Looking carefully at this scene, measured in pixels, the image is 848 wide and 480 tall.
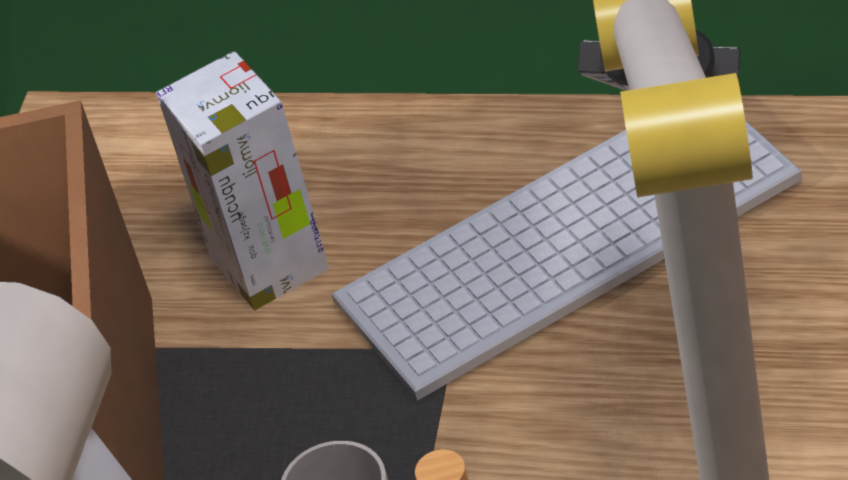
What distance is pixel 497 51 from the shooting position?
3677 mm

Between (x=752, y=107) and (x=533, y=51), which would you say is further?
(x=533, y=51)

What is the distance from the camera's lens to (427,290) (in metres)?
2.129

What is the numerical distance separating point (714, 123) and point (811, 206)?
844mm

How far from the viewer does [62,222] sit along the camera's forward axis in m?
2.111

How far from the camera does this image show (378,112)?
7.575 feet

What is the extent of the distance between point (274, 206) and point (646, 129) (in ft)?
2.708

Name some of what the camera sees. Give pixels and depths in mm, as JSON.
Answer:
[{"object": "keyboard", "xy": [524, 263], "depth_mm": 2131}]

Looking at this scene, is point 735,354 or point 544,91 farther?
point 544,91

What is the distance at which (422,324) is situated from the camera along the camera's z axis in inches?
82.88

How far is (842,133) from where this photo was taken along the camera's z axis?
2198 millimetres

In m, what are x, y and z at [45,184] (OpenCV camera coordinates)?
(-0.286, -0.042, 2.081)

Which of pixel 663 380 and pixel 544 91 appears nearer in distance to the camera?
pixel 663 380

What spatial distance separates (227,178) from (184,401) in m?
0.179

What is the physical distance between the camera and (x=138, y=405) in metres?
2.013

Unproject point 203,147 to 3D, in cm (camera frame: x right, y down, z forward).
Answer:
(-16.4, -6.9, 204.5)

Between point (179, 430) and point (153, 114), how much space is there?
0.365 meters

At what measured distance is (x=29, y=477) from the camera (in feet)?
4.966
